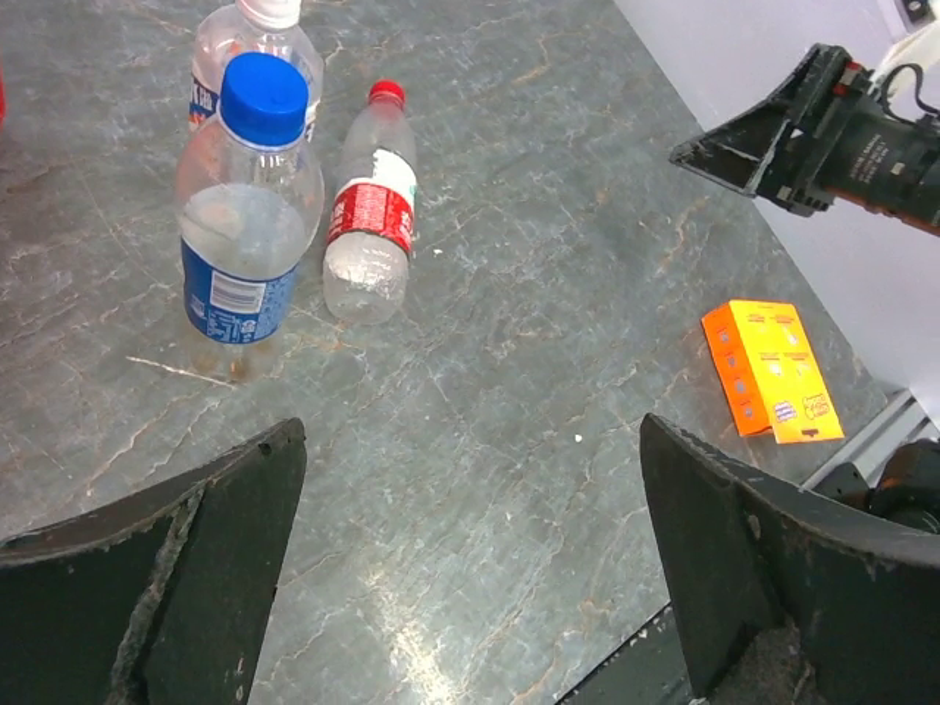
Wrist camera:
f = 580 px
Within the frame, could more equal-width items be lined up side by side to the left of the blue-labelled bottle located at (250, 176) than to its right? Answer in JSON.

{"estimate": "no"}

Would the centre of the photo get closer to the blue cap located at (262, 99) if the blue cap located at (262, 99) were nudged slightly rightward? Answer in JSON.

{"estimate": "yes"}

